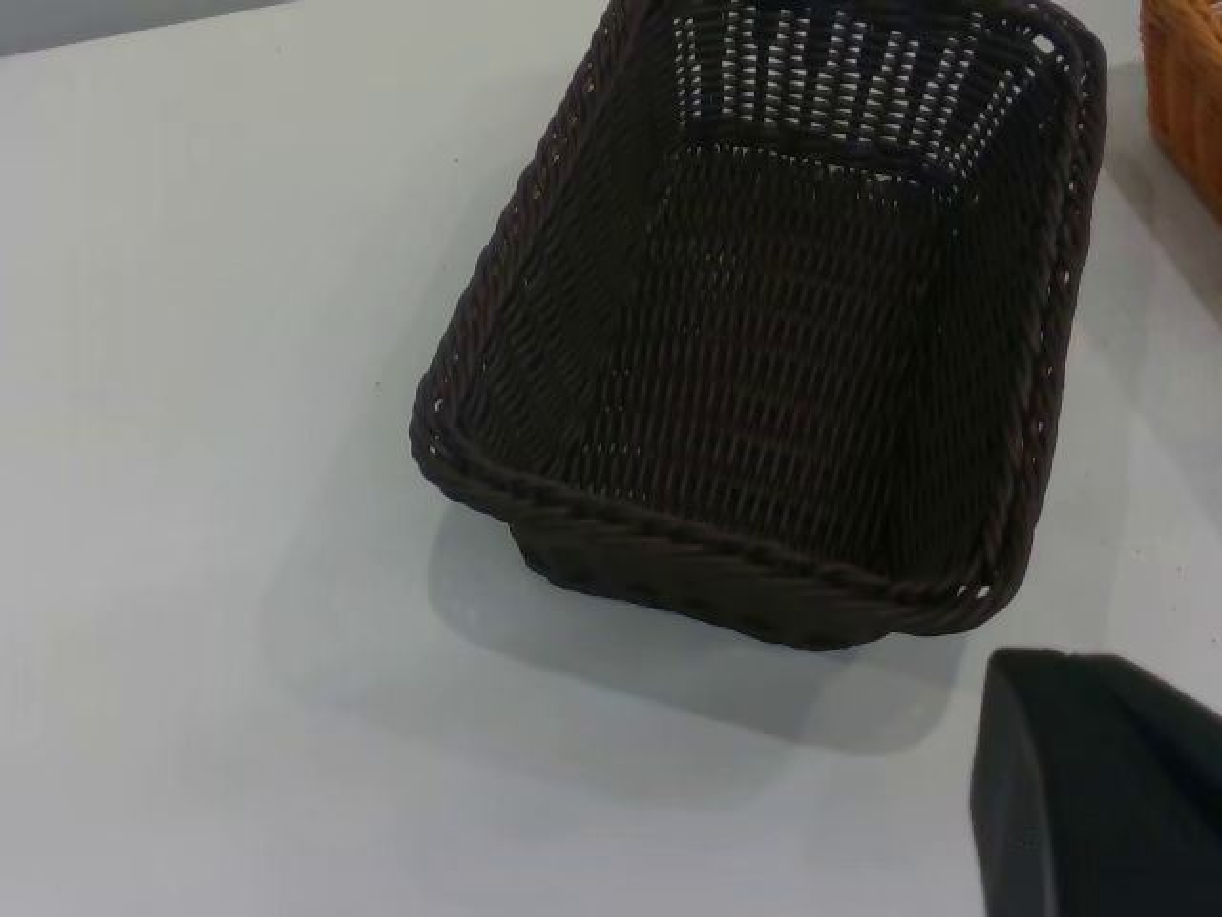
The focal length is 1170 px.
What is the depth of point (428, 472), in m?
0.38
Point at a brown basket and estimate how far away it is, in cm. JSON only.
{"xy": [745, 377], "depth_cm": 50.3}
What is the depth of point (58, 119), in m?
0.63
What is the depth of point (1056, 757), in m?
0.10
